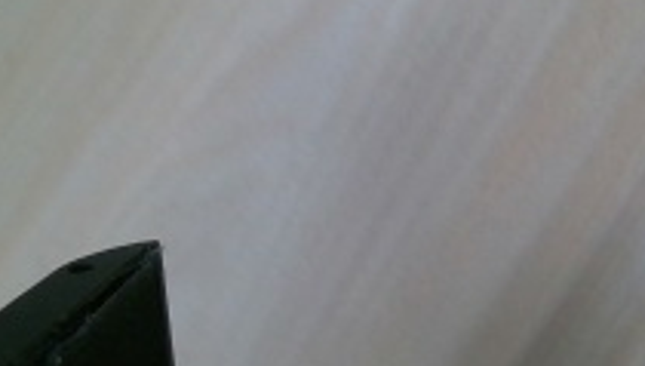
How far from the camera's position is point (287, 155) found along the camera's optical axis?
181 millimetres

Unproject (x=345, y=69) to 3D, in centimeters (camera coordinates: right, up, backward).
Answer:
(0.7, 3.0, -18.0)

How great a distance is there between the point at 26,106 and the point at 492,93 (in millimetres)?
132

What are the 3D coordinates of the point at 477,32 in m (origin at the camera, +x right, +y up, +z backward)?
(0.040, 0.039, -0.171)

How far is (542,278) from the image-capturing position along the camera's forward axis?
156 millimetres

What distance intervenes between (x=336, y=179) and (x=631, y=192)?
0.244 feet

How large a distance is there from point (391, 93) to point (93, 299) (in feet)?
0.370

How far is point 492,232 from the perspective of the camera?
0.162 meters

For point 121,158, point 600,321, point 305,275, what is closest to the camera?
point 600,321

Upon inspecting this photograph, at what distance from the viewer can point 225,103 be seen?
0.620 ft

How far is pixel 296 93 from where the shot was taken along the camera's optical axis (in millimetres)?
183

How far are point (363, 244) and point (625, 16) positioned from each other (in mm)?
87

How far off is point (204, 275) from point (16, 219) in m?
0.058

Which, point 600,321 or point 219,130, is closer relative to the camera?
point 600,321

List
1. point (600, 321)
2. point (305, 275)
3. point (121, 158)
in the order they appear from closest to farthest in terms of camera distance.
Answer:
point (600, 321) < point (305, 275) < point (121, 158)

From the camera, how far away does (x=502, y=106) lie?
166 millimetres

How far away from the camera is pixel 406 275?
16.6 centimetres

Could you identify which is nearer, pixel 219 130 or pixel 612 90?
pixel 612 90

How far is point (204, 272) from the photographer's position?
183 millimetres

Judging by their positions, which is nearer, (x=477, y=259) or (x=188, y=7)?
(x=477, y=259)

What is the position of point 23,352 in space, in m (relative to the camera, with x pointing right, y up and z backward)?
(-0.028, -0.016, -0.068)

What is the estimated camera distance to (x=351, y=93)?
7.04 inches

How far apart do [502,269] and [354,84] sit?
2.43 inches
